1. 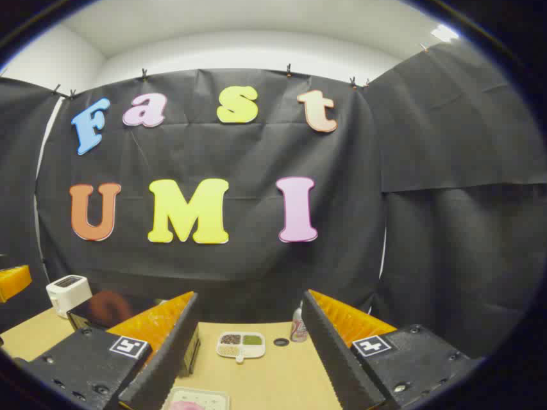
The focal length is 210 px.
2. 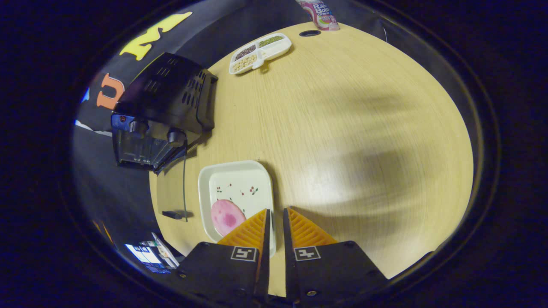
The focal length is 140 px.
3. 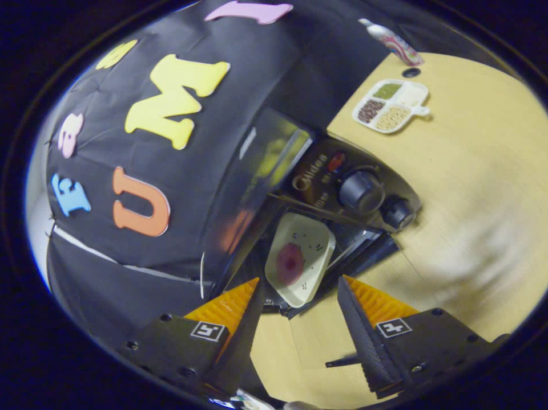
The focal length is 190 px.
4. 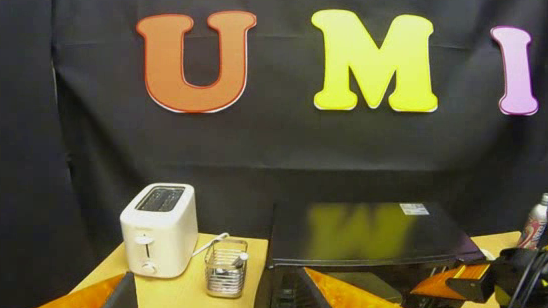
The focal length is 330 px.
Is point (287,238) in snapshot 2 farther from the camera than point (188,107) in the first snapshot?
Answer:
No
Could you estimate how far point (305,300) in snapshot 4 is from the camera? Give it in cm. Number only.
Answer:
13.1
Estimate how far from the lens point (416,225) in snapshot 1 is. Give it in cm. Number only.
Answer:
66.5
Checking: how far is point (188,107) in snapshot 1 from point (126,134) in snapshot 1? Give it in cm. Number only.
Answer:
32.9
